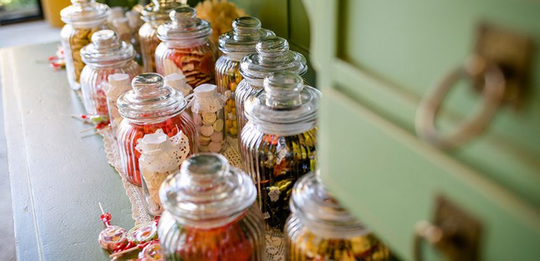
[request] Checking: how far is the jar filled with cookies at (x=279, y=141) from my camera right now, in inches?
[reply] 38.0 inches
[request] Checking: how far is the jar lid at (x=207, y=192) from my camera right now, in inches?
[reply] 33.4 inches
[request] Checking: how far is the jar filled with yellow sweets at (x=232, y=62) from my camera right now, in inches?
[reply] 46.3 inches
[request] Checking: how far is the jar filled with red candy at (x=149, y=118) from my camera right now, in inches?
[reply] 42.1 inches
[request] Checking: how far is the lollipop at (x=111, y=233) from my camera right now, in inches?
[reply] 39.0 inches
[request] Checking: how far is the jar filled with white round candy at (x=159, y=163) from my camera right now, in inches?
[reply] 39.3 inches
